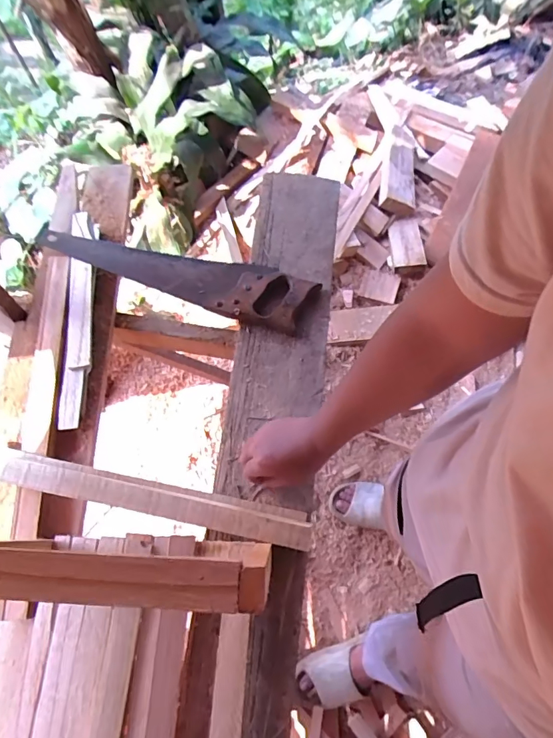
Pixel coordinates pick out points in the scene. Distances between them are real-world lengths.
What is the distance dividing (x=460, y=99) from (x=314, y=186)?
1.53 meters

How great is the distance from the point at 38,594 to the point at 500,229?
45.1 centimetres

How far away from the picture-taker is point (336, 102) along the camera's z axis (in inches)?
69.97

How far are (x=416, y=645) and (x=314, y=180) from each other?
2.925 ft

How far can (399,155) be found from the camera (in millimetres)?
1541

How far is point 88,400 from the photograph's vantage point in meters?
0.74

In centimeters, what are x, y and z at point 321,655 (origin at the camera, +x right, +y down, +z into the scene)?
(11.1, 70.8, 111.1)

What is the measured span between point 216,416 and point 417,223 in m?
0.93

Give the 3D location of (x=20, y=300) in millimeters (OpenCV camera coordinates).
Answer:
(-475, -128, 832)

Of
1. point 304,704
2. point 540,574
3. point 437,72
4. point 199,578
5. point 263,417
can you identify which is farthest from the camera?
point 437,72

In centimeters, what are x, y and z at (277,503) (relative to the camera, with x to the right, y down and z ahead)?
(0.1, 20.1, 66.9)

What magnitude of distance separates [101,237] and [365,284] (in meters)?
0.86

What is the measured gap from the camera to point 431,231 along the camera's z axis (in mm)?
1524

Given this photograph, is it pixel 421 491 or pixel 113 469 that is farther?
pixel 113 469

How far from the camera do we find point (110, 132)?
152.4 centimetres

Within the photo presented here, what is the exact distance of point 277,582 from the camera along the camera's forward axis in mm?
631

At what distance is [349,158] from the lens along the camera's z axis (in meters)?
1.61

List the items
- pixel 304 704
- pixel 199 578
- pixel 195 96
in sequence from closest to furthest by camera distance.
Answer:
pixel 199 578 < pixel 304 704 < pixel 195 96

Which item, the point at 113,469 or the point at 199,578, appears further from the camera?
the point at 113,469

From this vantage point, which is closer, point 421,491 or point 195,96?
point 421,491

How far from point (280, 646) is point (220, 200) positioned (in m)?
1.29

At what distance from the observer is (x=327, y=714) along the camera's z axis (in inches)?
42.24

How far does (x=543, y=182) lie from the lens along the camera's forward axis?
24.3 cm
